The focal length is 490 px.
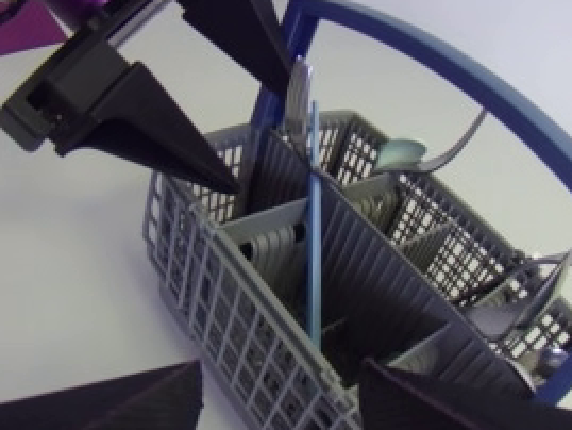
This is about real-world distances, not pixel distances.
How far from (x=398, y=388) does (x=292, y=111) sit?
0.624 ft

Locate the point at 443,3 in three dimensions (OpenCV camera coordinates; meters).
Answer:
(0.271, -0.372, 0.754)

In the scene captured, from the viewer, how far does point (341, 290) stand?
0.884 feet

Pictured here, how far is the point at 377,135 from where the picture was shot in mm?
316

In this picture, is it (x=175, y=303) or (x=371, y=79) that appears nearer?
(x=175, y=303)

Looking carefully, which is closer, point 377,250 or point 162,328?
point 377,250

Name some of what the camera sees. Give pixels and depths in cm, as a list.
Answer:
- basket (266, 322): 20.2 cm

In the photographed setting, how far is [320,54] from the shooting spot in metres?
0.707

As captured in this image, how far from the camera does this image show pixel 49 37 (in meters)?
0.596

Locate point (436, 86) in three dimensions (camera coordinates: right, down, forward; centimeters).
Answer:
(23.8, -20.6, 72.2)

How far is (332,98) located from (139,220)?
32.2 centimetres

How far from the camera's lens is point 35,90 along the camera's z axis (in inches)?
6.03

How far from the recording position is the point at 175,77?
1.853 ft

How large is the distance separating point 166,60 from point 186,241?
0.426 m

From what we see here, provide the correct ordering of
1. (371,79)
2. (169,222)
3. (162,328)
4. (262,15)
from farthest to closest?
(371,79) → (162,328) → (169,222) → (262,15)

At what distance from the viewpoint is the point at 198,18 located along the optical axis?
240mm

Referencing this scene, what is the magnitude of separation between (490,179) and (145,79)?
477mm

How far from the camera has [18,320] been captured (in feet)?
0.936
